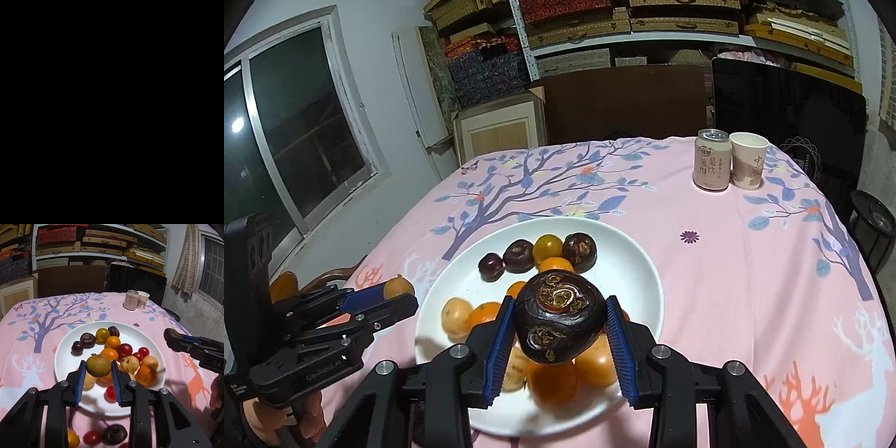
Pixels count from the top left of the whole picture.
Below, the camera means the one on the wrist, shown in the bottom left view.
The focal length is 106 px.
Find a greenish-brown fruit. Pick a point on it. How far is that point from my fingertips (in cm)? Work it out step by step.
Where the fingertips would meet: pixel (97, 365), depth ≈ 13.1 cm
Greenish-brown fruit: pixel (98, 365), depth ≈ 10.6 cm
Forward = object depth − fingertip depth = 10.6 − 13.1 = -2.5 cm
Right of the fingertips ≈ 0.1 cm
Down from the fingertips ≈ -0.6 cm
Straight-line distance = √(forward² + right² + down²) = √((-2.5)² + 0.1² + (-0.6)²) = 2.6 cm
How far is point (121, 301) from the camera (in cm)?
56.4
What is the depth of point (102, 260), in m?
1.13
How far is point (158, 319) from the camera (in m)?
0.45
